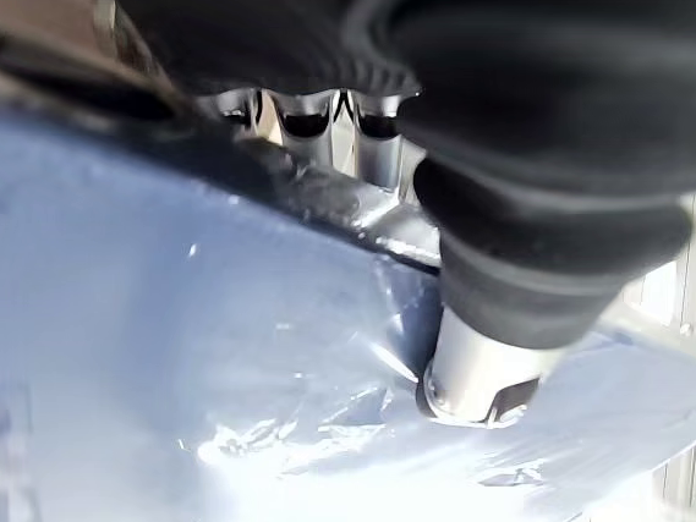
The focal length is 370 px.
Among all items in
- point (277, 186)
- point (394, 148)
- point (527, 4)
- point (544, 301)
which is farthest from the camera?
point (394, 148)

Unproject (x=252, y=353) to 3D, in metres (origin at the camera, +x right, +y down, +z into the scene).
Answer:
(-0.027, 0.027, 0.106)

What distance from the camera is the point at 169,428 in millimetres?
114

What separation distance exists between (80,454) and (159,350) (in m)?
0.048

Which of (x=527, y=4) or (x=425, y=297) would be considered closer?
(x=527, y=4)

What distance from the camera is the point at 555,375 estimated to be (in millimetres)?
124

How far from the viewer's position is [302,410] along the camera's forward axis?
0.389 feet

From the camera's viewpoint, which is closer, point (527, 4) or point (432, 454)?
point (527, 4)

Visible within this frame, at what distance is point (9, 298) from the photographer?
0.284ft

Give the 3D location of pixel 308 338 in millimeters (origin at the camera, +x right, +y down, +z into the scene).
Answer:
(-11, 22, 107)

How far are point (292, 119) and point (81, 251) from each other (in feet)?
0.256

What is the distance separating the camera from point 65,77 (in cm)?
7.6

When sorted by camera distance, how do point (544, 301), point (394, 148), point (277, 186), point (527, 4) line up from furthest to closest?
point (394, 148)
point (277, 186)
point (544, 301)
point (527, 4)

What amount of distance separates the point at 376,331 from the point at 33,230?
8.4 centimetres

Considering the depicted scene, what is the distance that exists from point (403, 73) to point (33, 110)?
0.226 ft

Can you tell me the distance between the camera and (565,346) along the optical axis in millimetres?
78

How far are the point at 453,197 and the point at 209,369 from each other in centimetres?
8.3

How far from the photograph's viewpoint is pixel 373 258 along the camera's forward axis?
0.095m

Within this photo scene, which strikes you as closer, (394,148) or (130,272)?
(130,272)

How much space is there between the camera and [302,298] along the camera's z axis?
10.0 cm

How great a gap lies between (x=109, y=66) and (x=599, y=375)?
6.62 inches

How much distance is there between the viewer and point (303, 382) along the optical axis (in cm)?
11.3

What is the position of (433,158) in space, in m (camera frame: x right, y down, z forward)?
(0.014, -0.017, 0.063)
